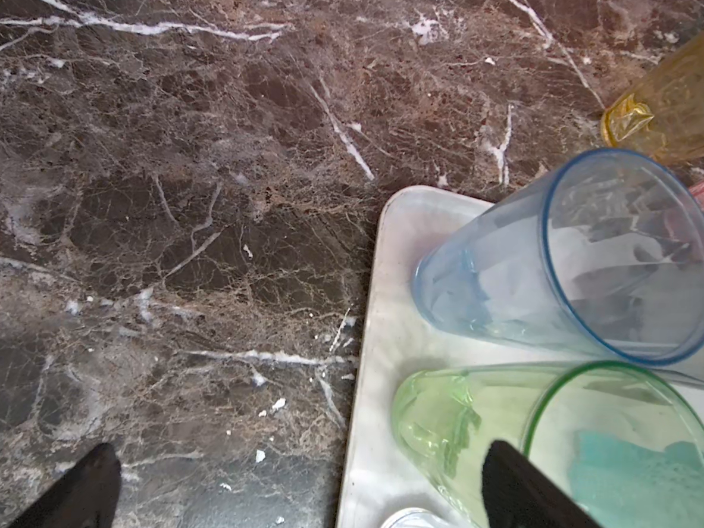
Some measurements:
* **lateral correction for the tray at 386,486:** right: 0.056 m
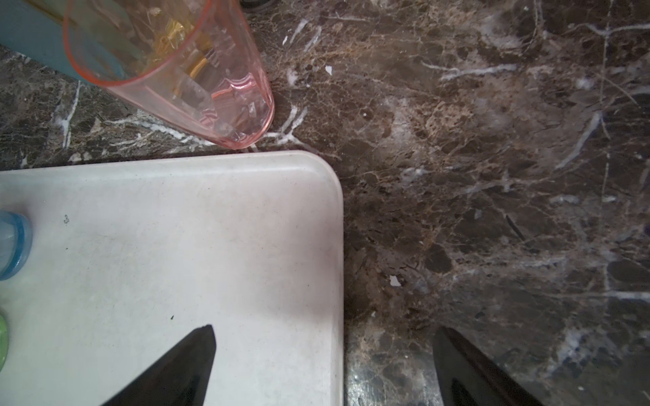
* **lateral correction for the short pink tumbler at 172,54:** left: 0.061 m
